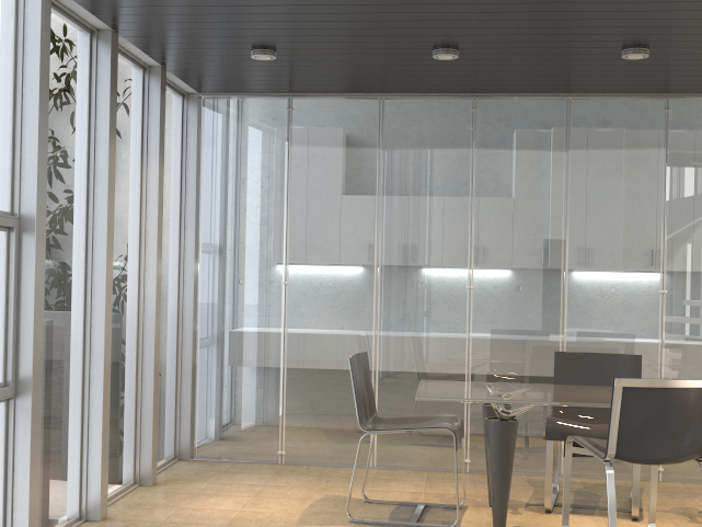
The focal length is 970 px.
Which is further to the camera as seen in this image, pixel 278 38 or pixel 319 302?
pixel 319 302

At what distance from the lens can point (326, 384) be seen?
7.03 metres

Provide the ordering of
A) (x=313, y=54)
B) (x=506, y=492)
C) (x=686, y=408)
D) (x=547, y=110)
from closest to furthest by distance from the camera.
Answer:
(x=686, y=408) → (x=506, y=492) → (x=313, y=54) → (x=547, y=110)

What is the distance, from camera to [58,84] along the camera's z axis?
492 centimetres

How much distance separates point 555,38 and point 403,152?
1.91m

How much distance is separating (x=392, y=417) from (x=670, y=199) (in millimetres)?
2574

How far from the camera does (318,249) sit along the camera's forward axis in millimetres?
7050

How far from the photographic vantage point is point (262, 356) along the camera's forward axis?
7.07m

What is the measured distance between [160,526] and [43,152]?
211cm

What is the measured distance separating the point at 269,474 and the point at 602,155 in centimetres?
323

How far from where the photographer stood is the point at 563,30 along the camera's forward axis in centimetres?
513

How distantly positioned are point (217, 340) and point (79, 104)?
2447 mm

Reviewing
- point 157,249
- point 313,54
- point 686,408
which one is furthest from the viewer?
point 157,249

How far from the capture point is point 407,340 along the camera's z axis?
699 cm

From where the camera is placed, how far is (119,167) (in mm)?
5848

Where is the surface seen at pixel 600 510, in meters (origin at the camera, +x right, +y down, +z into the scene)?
(1.51, 1.49, 5.87)

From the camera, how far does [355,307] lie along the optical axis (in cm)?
704

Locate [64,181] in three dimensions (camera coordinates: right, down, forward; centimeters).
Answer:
(-148, -42, 501)

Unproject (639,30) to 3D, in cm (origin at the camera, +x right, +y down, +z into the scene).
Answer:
(150, -122, 509)

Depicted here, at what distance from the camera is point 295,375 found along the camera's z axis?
23.1ft

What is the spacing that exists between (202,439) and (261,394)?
569mm

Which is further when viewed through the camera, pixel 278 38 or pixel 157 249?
pixel 157 249

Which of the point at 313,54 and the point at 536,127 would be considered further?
the point at 536,127
